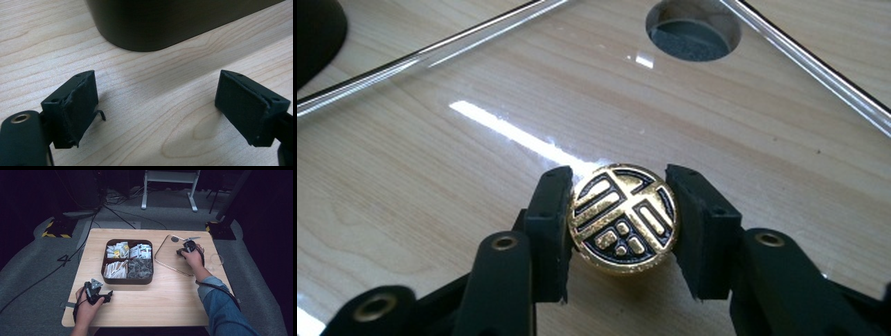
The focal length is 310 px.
* **farther object (the surface at (x=513, y=209) | the surface at (x=561, y=213)):** The surface at (x=513, y=209)
* **the gold-and-black knob located at (x=622, y=218)/the surface at (x=420, y=202) farther from lens:** The surface at (x=420, y=202)
* **distance camera to the surface at (x=733, y=281):** 7 centimeters
